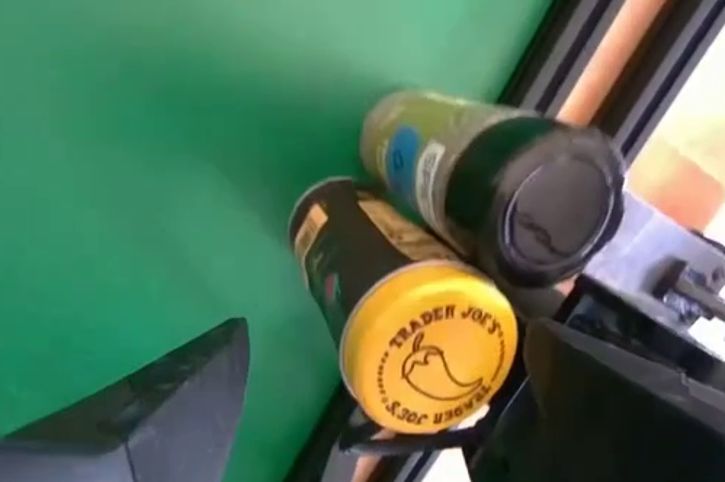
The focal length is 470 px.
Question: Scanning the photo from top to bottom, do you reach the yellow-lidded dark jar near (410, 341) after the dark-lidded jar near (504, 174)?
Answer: yes

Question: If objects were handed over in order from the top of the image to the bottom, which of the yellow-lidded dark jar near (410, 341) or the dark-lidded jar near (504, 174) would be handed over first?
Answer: the dark-lidded jar

